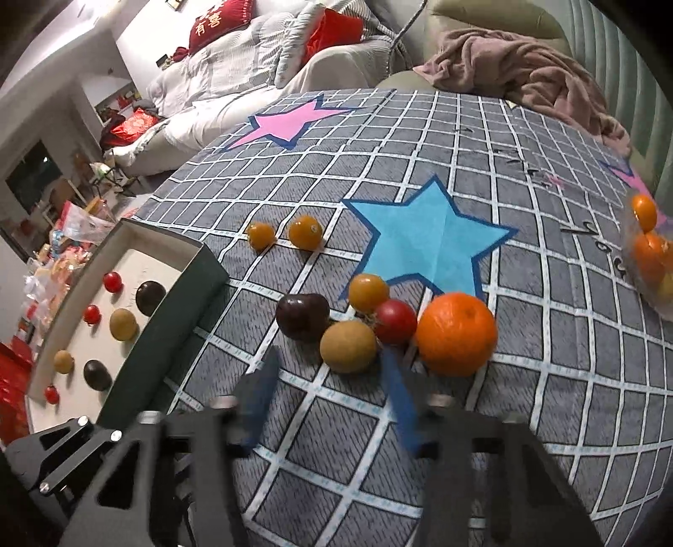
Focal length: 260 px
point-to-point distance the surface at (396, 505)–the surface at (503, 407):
7 cm.
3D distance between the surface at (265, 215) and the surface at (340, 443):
18 cm.
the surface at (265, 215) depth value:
21 cm.
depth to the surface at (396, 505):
8 cm.
